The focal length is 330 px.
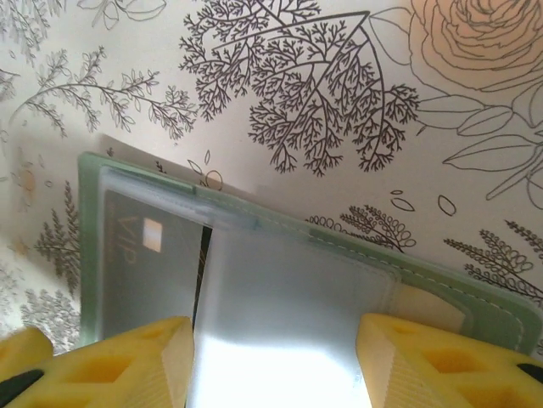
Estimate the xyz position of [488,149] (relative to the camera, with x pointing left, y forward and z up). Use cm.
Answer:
(-4.9, 7.5, 1.3)

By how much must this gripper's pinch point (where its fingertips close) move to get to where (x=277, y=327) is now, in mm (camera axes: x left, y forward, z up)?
(0, 9, -2)

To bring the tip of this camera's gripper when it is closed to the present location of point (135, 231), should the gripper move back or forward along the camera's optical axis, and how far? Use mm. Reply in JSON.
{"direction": "forward", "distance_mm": 28}

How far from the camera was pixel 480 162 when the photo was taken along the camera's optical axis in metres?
0.08

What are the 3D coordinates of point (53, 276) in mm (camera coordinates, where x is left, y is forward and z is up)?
(119, 177, -39)

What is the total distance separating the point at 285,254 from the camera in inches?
3.79

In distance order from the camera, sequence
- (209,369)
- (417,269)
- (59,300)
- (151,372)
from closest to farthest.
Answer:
(151,372)
(417,269)
(209,369)
(59,300)

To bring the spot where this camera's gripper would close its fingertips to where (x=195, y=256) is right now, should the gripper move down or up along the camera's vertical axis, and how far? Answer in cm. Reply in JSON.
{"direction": "up", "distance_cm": 1.8}

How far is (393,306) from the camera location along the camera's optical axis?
0.285 ft

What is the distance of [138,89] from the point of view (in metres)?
0.13

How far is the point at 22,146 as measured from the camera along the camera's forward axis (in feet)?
0.57

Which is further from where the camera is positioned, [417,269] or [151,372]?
[417,269]

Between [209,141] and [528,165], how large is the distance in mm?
89

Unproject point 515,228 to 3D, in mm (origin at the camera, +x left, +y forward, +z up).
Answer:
(-55, 75, -6)

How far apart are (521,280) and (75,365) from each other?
0.324 ft

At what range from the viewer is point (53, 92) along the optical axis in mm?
153

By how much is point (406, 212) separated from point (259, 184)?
0.148 ft

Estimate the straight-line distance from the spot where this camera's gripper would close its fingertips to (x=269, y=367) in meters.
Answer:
0.02

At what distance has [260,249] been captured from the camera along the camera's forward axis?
0.10m

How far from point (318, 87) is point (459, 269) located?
0.06 meters

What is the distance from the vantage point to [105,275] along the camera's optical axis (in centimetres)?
13.6

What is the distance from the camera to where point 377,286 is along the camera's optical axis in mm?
87

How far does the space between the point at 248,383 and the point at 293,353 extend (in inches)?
0.90

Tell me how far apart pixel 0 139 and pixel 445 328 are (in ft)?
0.76

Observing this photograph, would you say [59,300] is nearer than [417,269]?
No

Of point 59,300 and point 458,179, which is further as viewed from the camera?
point 59,300

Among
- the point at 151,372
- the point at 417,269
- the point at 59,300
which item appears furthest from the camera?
the point at 59,300
